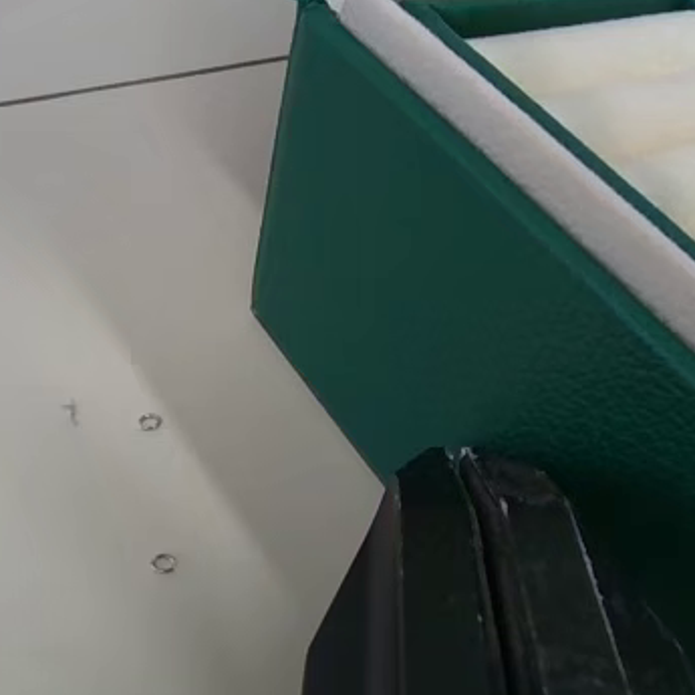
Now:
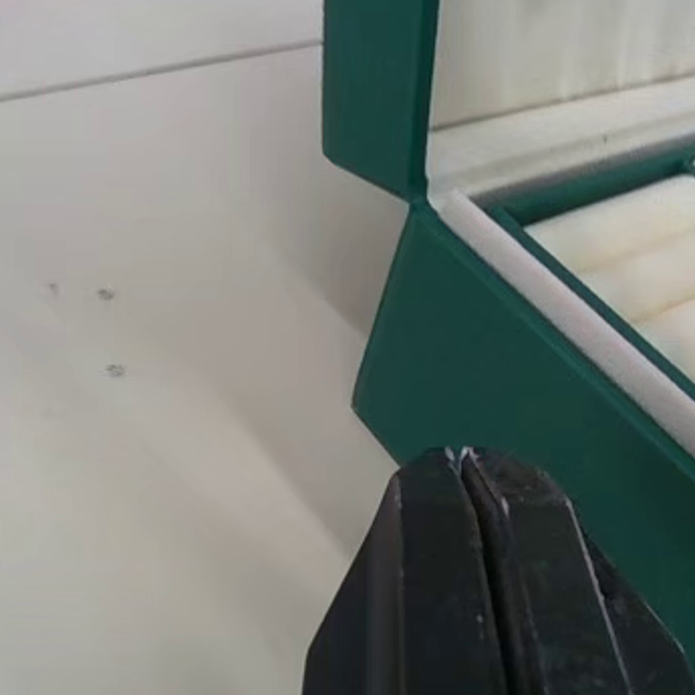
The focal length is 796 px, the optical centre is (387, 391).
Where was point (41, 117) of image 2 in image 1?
[49, 134]
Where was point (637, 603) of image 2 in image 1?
on the gripper
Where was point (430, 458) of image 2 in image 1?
on the gripper
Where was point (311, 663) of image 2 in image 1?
on the gripper
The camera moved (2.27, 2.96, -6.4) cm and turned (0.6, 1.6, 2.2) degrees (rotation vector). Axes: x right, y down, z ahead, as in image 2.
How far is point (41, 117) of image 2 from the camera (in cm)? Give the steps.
Same point in image 1: (49, 134)
Lens distortion: small
Corrected for the turn = (49, 134) rotated by (-0.6, -1.6, -2.2) degrees = (14, 154)
Shift in y = 154 - 117 = 37 px
Pixels from centre = 154 - 391 = -237 px
Depth = (focal length * move down - pixels from centre * move ahead) / shift = (796 * 2.96 - (-237) * (-6.4)) / 37 = (2356.16 - 1516.8) / 37 = 839.36 / 37 = 22.7 cm
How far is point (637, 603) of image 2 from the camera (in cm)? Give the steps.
Same point in image 1: it moves with the camera, so can't triangulate
Depth ≈ 7.0 cm
